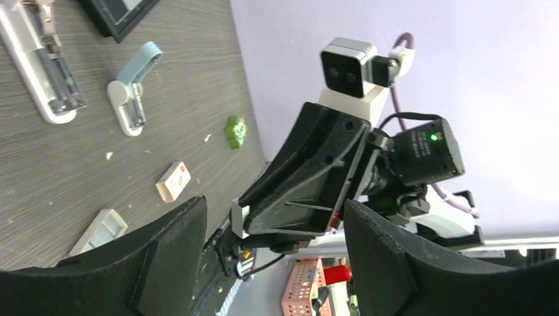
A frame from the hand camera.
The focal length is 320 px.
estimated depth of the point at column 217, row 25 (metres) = 0.666
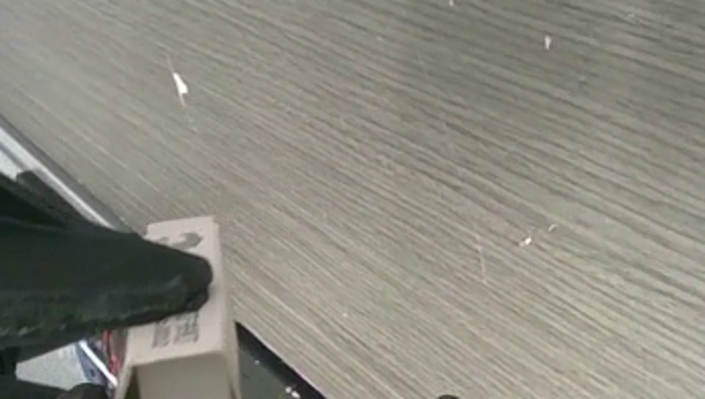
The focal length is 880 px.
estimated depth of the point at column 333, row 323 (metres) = 0.344
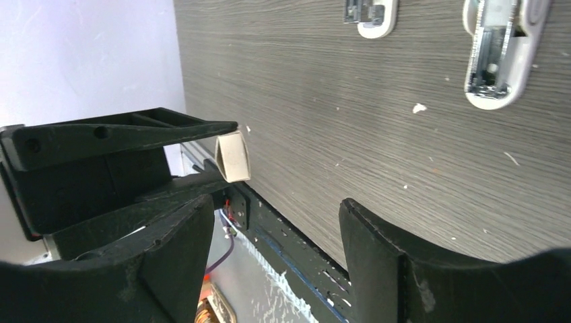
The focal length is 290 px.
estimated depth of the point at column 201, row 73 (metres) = 0.558
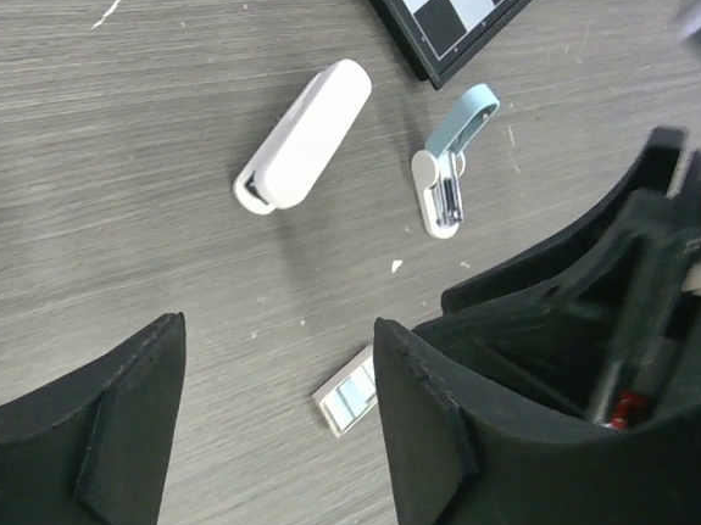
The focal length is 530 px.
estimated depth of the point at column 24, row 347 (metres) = 0.254
